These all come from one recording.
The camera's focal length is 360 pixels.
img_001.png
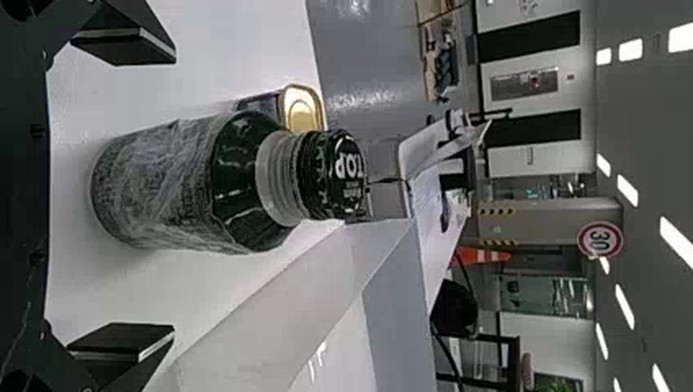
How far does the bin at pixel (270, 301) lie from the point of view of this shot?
About 26.5 cm
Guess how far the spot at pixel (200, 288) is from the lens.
About 23.6 cm
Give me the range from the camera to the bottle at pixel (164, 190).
About 15.1 cm
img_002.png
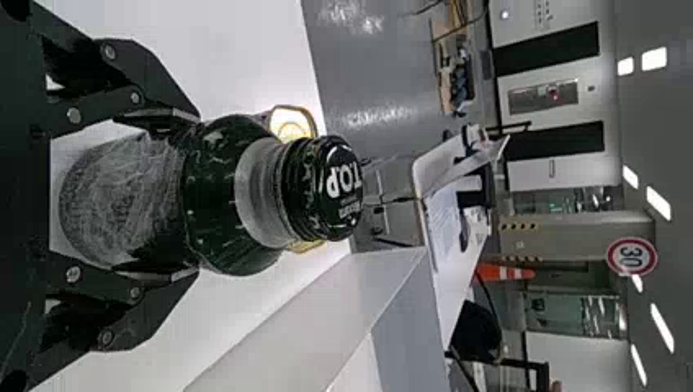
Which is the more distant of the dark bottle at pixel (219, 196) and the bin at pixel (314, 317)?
The bin
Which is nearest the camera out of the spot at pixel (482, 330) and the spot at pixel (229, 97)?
The spot at pixel (229, 97)
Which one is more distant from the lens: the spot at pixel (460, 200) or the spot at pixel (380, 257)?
The spot at pixel (460, 200)
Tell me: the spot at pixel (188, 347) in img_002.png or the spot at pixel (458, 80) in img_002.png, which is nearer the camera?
The spot at pixel (188, 347) in img_002.png
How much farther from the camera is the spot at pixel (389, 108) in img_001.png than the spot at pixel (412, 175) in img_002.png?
268.8 cm
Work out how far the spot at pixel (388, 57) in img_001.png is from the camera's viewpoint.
About 366.2 cm
